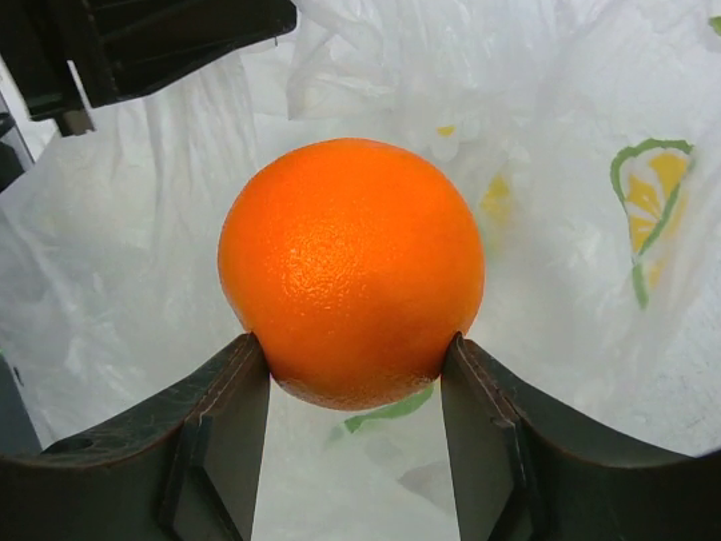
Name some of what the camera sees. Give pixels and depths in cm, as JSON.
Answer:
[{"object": "round fruit", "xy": [350, 270], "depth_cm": 12.9}]

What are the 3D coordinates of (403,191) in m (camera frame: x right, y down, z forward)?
(0.011, -0.021, 0.138)

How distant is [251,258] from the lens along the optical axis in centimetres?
13.7

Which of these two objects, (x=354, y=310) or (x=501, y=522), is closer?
(x=501, y=522)

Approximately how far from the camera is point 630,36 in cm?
31.3

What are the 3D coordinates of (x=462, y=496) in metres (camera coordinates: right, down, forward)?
(0.023, 0.052, 0.119)

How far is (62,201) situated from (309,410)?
25.0 cm

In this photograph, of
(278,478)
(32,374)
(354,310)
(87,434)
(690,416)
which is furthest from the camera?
(32,374)

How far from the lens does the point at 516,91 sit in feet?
1.086

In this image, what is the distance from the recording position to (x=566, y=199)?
1.041 feet

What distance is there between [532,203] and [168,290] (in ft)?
0.828

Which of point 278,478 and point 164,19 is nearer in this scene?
point 164,19

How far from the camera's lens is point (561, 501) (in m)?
0.060

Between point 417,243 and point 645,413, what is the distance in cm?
22.7

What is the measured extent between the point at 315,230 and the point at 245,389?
0.042 m

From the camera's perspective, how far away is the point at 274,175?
144 millimetres

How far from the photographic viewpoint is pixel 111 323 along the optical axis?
376 millimetres

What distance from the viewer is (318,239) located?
0.131m
